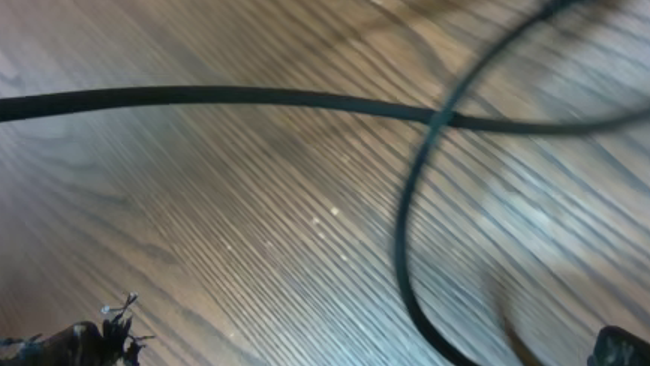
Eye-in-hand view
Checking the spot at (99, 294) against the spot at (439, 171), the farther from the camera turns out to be the spot at (99, 294).
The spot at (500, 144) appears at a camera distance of 6.7 inches.
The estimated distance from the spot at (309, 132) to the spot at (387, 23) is 2.2 inches.
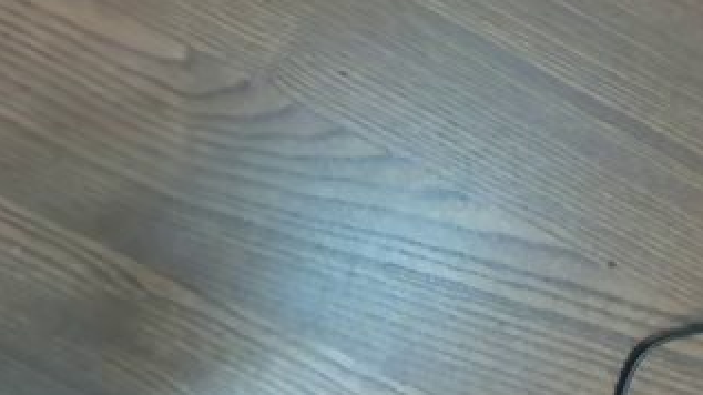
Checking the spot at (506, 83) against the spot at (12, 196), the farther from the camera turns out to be the spot at (506, 83).
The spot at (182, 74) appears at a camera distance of 16.3 inches.
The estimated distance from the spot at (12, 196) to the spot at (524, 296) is 12.0 inches.
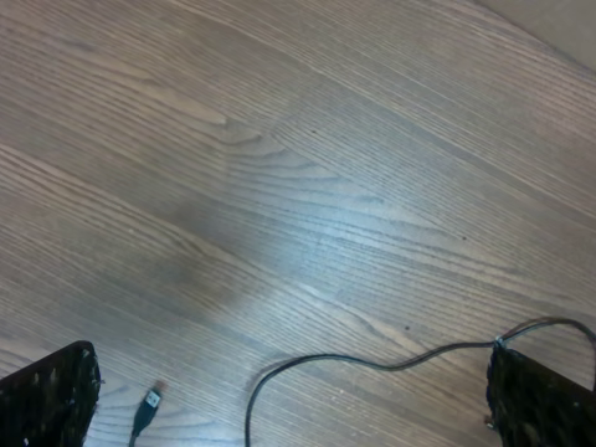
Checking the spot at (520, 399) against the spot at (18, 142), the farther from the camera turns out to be the spot at (18, 142).
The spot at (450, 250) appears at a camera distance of 17.6 inches.
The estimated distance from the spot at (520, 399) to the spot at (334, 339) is 14.0 inches.
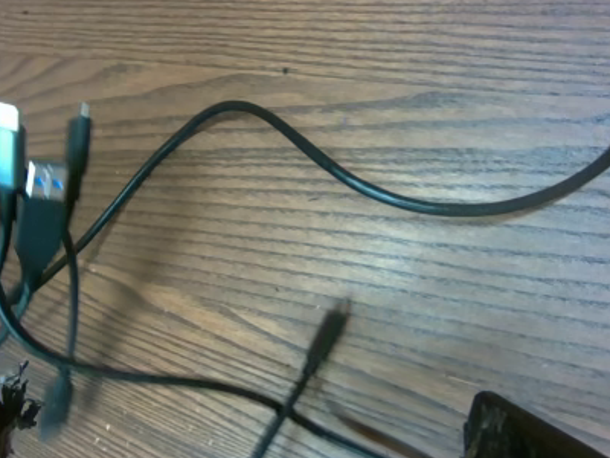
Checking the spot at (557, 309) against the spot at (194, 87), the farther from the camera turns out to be the spot at (194, 87).
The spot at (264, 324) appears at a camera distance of 9.5 inches.
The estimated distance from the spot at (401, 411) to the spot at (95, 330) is 6.7 inches.
